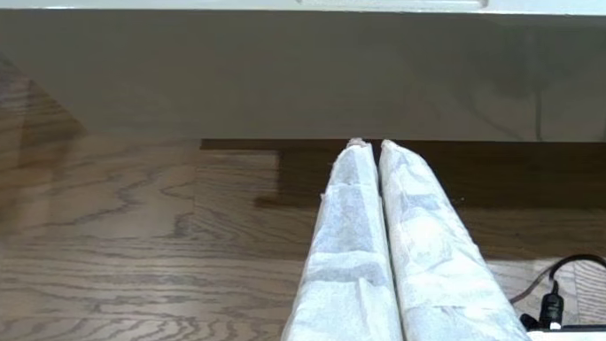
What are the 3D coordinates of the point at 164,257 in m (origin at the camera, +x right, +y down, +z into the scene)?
(-0.224, 0.142, 0.940)

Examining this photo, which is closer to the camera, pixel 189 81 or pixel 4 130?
pixel 189 81

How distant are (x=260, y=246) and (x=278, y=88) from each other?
50.3 cm

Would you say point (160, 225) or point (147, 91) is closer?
point (147, 91)

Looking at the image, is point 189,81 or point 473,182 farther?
point 473,182

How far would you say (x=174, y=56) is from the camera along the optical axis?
43.7 centimetres

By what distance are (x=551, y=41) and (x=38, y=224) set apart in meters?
0.85

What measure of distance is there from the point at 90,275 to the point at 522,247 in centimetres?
70.2

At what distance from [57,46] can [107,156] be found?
0.59m

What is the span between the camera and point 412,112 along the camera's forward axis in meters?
0.52

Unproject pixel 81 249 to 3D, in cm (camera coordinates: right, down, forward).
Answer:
(-35.9, 12.9, 94.7)

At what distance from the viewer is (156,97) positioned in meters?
0.51

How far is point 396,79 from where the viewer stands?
459 mm

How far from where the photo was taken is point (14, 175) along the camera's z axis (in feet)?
3.24

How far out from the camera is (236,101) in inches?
20.02

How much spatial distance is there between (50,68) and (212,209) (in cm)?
52.4

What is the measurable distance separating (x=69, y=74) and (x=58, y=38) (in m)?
0.06

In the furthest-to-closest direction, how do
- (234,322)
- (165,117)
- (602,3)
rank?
(234,322) → (165,117) → (602,3)

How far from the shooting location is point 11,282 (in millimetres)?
934

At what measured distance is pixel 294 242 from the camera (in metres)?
0.94

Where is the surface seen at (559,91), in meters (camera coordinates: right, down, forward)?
(0.213, -0.065, 0.471)

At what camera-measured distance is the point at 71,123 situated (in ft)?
3.32

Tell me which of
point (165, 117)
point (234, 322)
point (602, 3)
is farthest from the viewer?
point (234, 322)
